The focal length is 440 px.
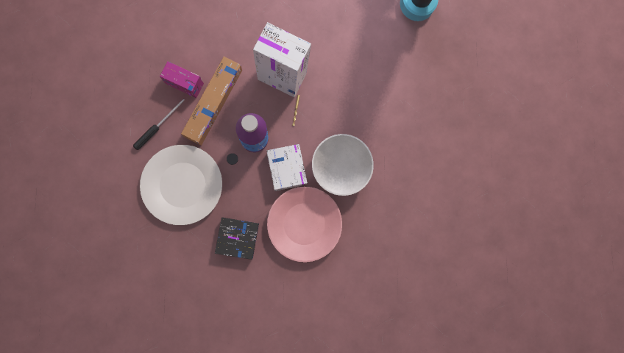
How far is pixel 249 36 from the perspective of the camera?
1.016 meters

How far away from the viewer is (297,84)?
94.6cm

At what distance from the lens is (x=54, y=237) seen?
3.081 ft

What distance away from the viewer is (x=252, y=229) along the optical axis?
3.083 feet

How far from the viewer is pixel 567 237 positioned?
3.336ft

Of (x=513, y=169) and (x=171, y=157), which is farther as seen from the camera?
(x=513, y=169)

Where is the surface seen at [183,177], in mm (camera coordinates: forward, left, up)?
(967, 281, -2)

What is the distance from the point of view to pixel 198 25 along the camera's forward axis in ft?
3.316

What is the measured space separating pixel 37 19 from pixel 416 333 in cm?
109.2

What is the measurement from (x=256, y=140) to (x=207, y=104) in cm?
16.4

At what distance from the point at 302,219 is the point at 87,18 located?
662 millimetres

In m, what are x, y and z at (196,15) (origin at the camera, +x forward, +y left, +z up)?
(1.013, 0.264, 0.370)

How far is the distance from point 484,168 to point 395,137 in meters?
0.219

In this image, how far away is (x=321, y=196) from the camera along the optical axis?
969 millimetres

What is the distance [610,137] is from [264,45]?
84.2 cm

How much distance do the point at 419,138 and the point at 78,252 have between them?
2.589 feet

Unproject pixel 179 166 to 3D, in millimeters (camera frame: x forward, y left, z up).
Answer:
(969, 291, 22)

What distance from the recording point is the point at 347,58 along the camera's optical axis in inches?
40.42

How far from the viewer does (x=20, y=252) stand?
3.054ft

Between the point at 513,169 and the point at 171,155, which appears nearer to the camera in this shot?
the point at 171,155
